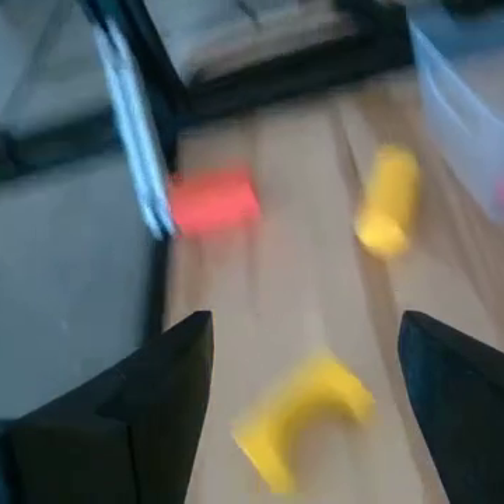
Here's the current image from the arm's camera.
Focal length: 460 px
[request] Which word, left or right, makes 'the yellow cylinder at (387, 217) is not to the ___ of the gripper' true from the camera's view?
Options: left | right
[reply] left
[request] If this photo were turned upside down, which would then appear higher in it: the yellow cylinder at (387, 217) or the yellow arch block at (324, 389)?
Options: the yellow cylinder | the yellow arch block
[reply] the yellow arch block
[request] Turn the photo upside down with a half-turn. Is the yellow cylinder at (387, 217) then to the left or right of the red block at (212, 198)?
Options: left | right
[reply] left
[request] To widen the gap between the red block at (212, 198) and the yellow arch block at (324, 389) by moving only the red block at (212, 198), should it be shoved left or right in the image?
Options: left | right
[reply] left
